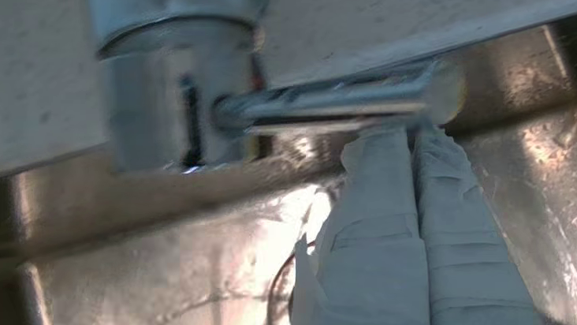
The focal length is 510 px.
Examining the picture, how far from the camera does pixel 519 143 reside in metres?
0.396

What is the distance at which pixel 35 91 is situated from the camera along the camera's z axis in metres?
0.241

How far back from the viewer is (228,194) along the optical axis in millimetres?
403

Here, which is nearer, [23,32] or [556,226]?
[23,32]

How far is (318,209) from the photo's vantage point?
422mm

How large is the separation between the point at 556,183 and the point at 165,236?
1.061 ft

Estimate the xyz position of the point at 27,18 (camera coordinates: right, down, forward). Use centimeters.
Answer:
(-11.4, -6.4, 24.3)

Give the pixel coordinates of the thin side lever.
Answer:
(340, 104)

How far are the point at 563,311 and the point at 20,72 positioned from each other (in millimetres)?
391

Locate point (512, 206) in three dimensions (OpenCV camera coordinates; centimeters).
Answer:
(18.4, 3.6, 39.2)

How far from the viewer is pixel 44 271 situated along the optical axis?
442 millimetres

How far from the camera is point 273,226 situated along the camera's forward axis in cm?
41.9

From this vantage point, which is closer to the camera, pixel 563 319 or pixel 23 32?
pixel 23 32

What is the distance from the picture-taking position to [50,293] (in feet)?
1.444

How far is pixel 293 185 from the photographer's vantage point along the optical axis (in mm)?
416

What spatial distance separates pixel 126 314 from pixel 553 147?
1.232 feet

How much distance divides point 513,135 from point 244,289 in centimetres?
25.4
